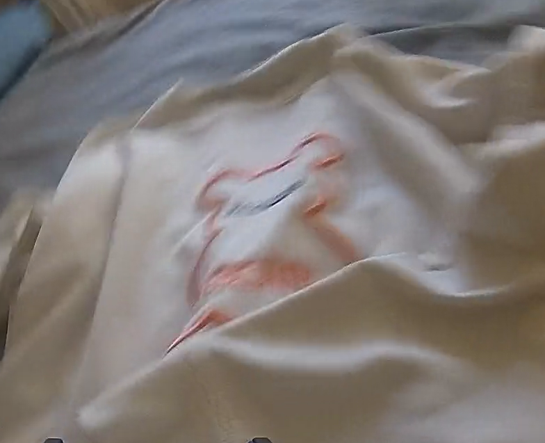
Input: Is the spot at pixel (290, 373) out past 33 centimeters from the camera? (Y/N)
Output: N
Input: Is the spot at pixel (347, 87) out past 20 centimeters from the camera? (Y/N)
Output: Y
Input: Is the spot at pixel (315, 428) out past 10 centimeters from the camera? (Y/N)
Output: Y
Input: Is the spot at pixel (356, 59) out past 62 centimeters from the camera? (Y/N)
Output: N
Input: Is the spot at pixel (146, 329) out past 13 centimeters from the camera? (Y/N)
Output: Y
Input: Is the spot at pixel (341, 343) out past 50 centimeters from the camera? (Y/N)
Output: N
